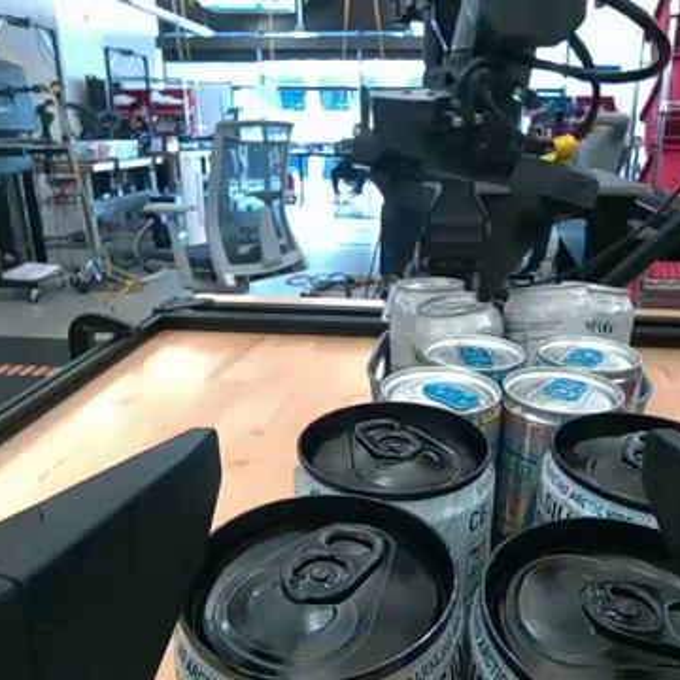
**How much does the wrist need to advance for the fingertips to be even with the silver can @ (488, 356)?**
19.6 centimeters.

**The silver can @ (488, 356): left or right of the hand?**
Right.

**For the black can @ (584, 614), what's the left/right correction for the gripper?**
Right: 3.0 centimeters.

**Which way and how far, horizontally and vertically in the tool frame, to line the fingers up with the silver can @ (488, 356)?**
Right: 3.9 centimeters, down: 5.6 centimeters.

